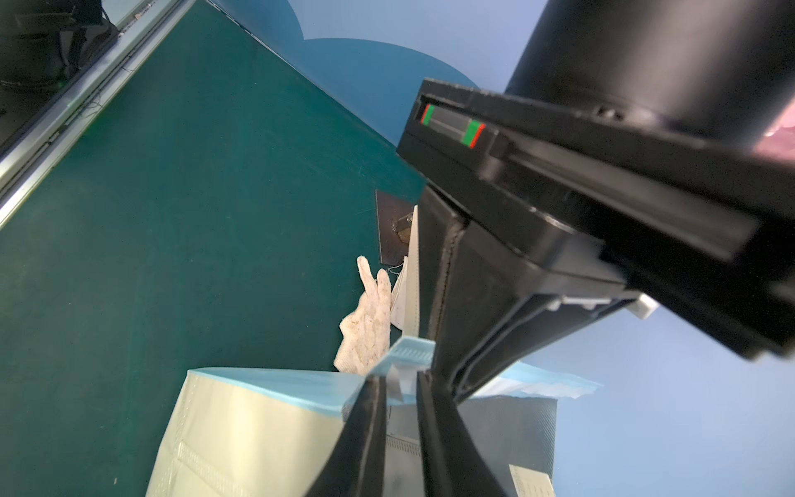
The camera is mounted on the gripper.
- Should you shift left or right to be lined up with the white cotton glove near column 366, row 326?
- My answer: left.
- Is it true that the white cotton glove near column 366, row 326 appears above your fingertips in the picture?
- Yes.
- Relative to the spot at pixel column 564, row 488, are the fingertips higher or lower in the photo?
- The fingertips are higher in the photo.
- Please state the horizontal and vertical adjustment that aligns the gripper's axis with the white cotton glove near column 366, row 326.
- Move the gripper 2.0 in left and 8.9 in down.
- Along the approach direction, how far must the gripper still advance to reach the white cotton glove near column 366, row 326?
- 10.6 in more.
